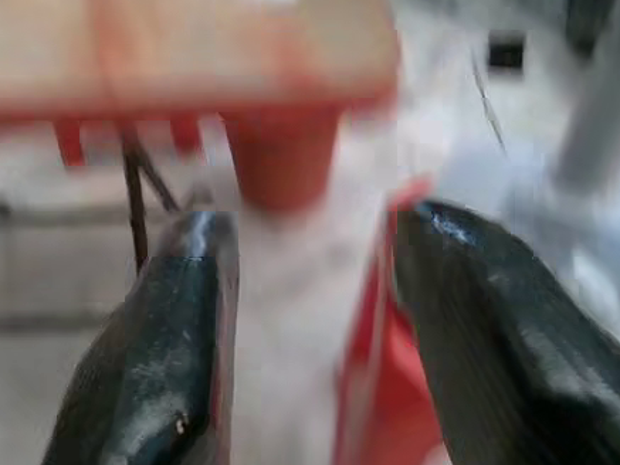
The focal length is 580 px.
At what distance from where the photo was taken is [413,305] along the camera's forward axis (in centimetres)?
9.1

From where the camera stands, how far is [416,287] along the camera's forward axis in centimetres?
8.8

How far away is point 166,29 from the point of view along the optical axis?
0.27 meters

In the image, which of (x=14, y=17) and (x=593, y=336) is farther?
(x=14, y=17)

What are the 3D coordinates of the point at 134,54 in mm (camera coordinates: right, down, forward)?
(-80, -81, 255)

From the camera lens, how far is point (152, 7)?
29.0 cm

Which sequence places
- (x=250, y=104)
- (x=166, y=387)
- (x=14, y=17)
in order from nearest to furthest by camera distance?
(x=166, y=387) → (x=250, y=104) → (x=14, y=17)

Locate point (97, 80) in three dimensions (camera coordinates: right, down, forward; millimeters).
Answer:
(-91, -65, 240)

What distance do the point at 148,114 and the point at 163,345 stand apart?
0.18 meters

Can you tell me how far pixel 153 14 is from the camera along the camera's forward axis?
0.933ft

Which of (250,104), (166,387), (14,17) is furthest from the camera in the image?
(14,17)

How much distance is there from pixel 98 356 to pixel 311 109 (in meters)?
0.18

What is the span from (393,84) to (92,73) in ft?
0.42

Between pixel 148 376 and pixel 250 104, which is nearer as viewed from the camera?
pixel 148 376

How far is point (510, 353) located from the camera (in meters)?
0.06

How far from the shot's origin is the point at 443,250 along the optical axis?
8.1 cm

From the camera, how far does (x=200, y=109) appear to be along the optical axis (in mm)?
229

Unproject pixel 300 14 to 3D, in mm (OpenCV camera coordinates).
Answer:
(-6, -106, 282)

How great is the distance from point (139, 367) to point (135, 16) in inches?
10.48

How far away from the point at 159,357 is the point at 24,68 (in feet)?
0.77

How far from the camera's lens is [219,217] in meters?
0.09

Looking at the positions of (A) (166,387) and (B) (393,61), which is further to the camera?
(B) (393,61)
